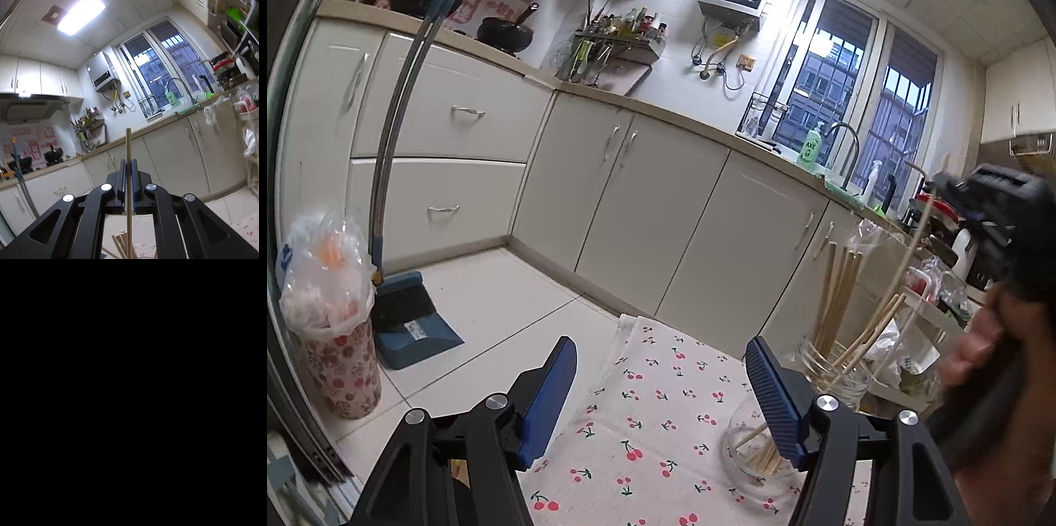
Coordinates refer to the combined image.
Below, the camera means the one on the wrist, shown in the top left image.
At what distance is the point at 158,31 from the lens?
145.8 cm

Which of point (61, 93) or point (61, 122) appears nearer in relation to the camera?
point (61, 93)

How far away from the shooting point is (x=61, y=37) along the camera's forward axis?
1144 millimetres

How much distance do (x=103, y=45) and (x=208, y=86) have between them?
1.73 metres

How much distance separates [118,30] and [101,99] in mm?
1176

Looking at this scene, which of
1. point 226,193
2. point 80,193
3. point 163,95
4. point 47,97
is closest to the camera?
point 226,193

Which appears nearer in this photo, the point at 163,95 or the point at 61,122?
the point at 163,95

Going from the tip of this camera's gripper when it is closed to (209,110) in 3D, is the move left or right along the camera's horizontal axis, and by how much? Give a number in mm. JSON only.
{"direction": "right", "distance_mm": 508}

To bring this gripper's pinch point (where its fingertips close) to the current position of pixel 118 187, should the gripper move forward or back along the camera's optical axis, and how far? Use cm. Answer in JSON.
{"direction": "back", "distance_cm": 4.8}

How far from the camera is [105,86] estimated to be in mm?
1582

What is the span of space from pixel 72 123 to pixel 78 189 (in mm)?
1131

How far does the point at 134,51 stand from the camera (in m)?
1.66

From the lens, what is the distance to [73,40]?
4.263 feet

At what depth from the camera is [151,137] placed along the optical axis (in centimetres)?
93.5

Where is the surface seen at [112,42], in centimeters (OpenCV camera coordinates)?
(-28.0, -145.7, 165.5)

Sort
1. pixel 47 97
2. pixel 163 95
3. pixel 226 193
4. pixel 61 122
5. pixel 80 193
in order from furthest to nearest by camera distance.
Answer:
pixel 61 122
pixel 163 95
pixel 47 97
pixel 80 193
pixel 226 193

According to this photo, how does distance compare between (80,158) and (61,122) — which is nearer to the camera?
(80,158)

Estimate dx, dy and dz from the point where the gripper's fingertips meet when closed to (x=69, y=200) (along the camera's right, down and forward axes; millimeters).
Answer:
(-37, 2, -69)

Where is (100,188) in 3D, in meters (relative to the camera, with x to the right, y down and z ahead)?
(-0.020, 0.040, 0.075)

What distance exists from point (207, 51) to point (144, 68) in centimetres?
94.5

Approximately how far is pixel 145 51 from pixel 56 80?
140.6cm

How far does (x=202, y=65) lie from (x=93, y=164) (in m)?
1.82

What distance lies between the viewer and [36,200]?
64.3 cm

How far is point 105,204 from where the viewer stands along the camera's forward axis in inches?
2.59

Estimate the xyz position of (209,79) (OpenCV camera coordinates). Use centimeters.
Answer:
(101.4, -64.9, 123.4)

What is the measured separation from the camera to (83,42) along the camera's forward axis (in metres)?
1.44

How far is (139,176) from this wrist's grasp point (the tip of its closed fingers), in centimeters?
3.7
